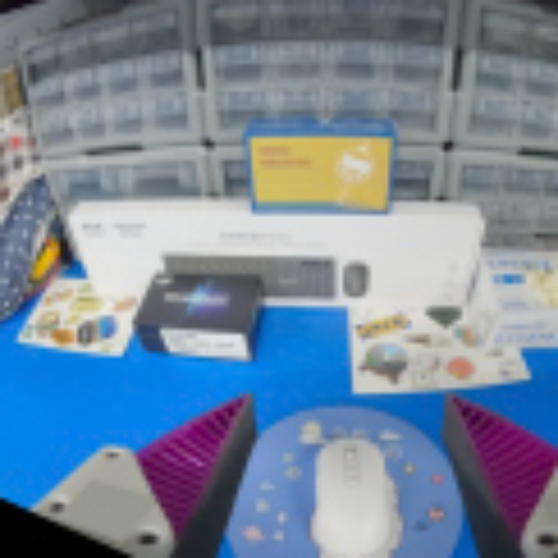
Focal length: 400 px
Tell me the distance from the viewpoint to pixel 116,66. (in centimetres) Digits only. 41.2
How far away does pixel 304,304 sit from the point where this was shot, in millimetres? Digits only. 516
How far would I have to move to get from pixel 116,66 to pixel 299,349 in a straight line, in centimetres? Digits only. 41.2
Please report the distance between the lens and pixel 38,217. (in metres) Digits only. 0.544
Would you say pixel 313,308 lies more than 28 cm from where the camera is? Yes
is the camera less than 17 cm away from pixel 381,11 No
